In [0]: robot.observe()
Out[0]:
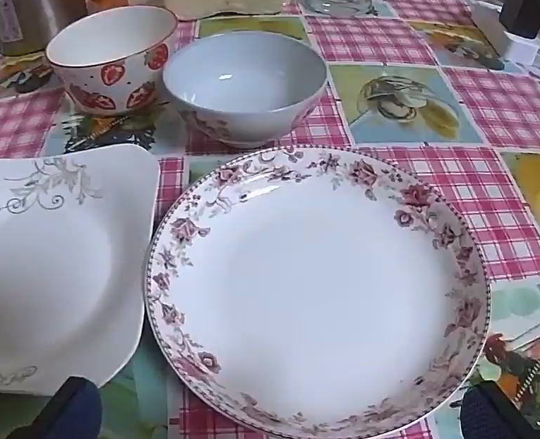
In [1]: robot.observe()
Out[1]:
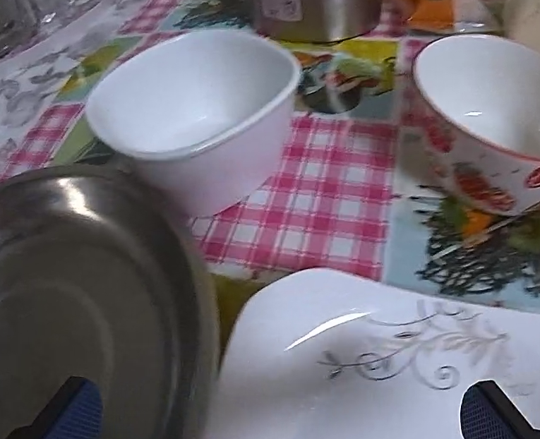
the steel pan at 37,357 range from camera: 0.197 m
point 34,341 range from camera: 0.203 m
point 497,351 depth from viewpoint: 0.157 m
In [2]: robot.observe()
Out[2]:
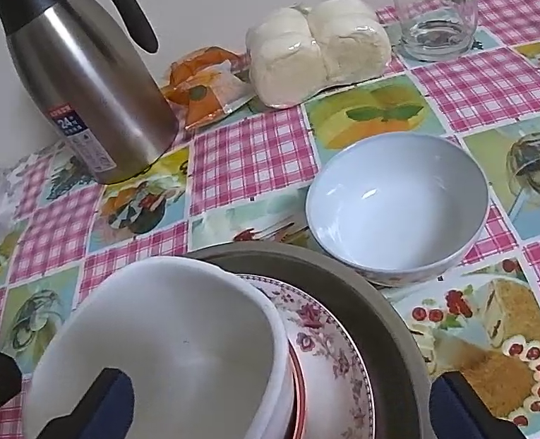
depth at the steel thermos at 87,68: 0.390 m
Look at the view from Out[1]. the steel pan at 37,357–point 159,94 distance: 0.173 m
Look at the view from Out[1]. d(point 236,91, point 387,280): 0.153 m
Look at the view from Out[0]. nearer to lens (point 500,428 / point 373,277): point 500,428
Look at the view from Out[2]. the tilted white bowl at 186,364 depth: 0.202 m
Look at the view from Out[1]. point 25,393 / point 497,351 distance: 0.226 m
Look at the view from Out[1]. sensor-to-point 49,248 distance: 0.238 m
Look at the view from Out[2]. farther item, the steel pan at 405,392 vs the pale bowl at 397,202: the pale bowl
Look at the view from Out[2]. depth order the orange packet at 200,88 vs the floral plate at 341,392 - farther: the orange packet
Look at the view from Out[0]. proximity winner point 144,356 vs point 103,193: point 144,356
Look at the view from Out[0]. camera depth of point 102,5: 0.439 m
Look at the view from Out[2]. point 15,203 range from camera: 0.559 m
